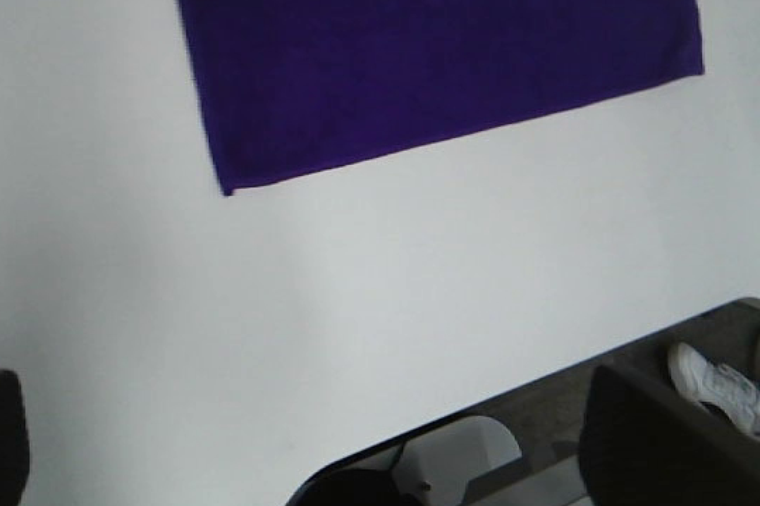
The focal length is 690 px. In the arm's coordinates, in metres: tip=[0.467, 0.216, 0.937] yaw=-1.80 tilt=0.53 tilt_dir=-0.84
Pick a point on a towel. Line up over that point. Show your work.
Towel: at (436, 42)
Where the gripper would land: (159, 336)
Gap right in the image ≈ 0.136 m
Gap up in the image ≈ 0.145 m
Image right, in the arm's axes = (cos(yaw), sin(yaw)) = (cos(-1.80), sin(-1.80)) = (-0.227, -0.974)
Image up, in the arm's axes = (-sin(yaw), cos(yaw)) = (0.974, -0.227)
Move = gap right · image right + gap up · image up = 0.136 · (-0.227, -0.974) + 0.145 · (0.974, -0.227) = (0.110, -0.165) m
New position = tip + move = (0.467, 0.216) + (0.110, -0.165) = (0.577, 0.051) m
Length of the move = √(0.110² + (-0.165)²) = 0.198 m
Lined up before the move (within 0.02 m)? 0.198 ≥ 0.02, so no
